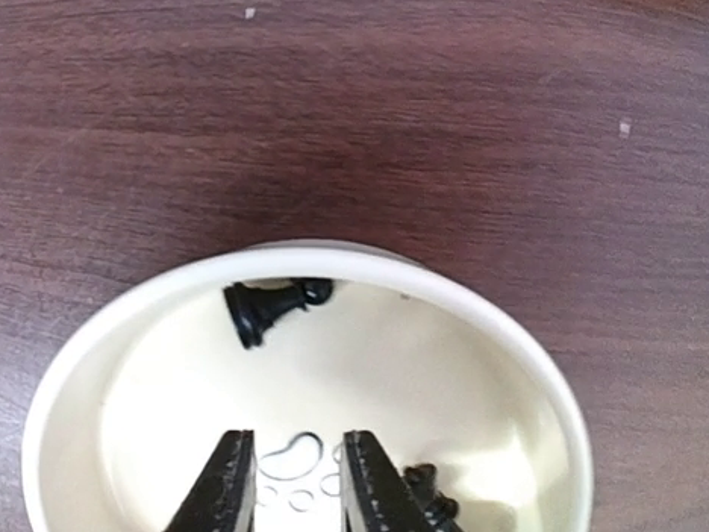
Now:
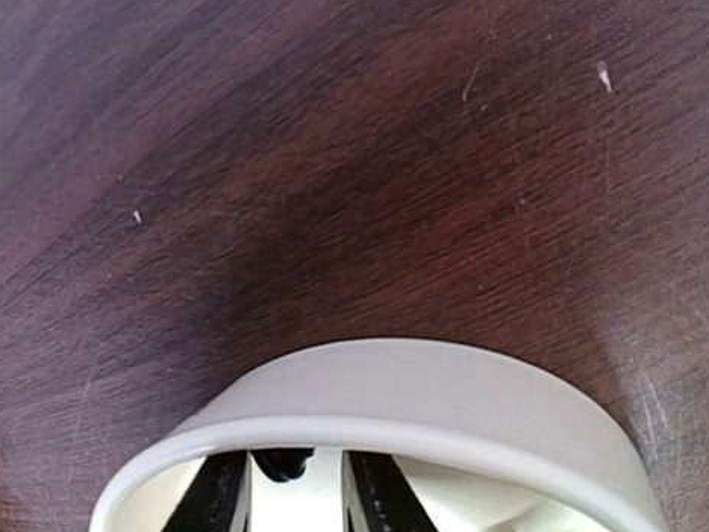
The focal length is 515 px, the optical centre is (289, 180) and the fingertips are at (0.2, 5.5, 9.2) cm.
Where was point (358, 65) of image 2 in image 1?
[488, 19]
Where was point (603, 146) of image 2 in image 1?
[605, 166]
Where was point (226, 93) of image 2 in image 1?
out of view
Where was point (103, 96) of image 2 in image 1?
out of view
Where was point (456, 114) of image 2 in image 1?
[530, 88]
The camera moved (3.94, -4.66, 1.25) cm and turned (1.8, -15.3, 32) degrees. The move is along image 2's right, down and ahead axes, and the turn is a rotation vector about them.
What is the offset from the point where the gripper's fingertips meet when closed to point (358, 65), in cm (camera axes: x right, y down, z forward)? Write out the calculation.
Match in image 1: (488, 19)
Lens distortion: too large to triangulate
Depth by eye ≈ 9.9 cm
Right of the camera = (x - centre x) * depth / focal length = (358 - 289) * 9.9 / 515 = 1.3 cm
Down from the camera = (y - centre y) * depth / focal length = (65 - 180) * 9.9 / 515 = -2.2 cm
Offset = (right, down, depth) - fingertips = (1.3, -2.2, 9.9) - (0.2, 5.5, 9.2) = (1.1, -7.7, 0.7) cm
Is that point where the fingertips would close? no
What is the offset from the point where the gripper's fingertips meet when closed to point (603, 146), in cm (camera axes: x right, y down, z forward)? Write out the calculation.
Match in image 1: (605, 166)
Lens distortion: too large to triangulate
Depth by eye ≈ 8.3 cm
Right of the camera ≈ 5.8 cm
Down from the camera ≈ -0.6 cm
Offset = (right, down, depth) - fingertips = (5.8, -0.6, 8.3) - (0.2, 5.5, 9.2) = (5.6, -6.1, -0.9) cm
Is that point where the fingertips would close? no
